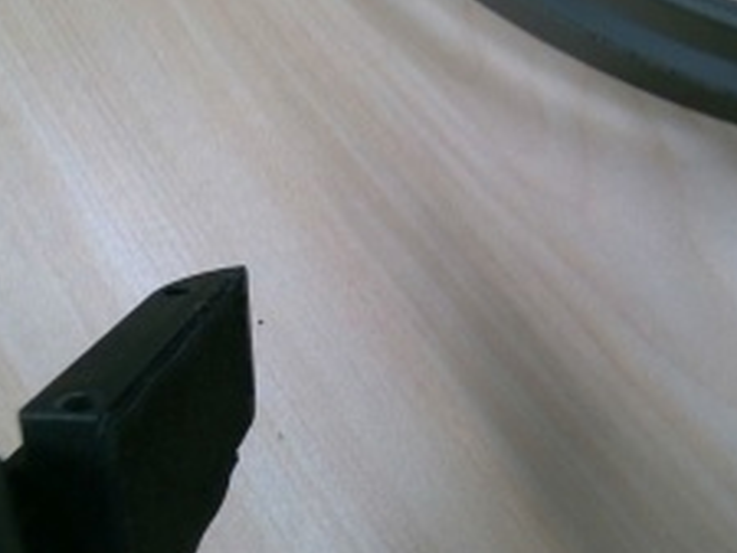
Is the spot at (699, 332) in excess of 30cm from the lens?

No

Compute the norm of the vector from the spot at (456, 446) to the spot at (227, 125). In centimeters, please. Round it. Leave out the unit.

9

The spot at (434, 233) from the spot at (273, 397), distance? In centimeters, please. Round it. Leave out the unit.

5

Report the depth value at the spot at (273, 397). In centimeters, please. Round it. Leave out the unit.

16

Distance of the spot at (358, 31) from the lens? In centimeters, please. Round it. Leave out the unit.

17

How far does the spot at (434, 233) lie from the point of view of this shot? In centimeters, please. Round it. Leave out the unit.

16

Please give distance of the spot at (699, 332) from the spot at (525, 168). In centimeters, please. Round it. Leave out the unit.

5

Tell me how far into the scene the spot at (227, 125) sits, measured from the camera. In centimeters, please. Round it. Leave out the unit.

17

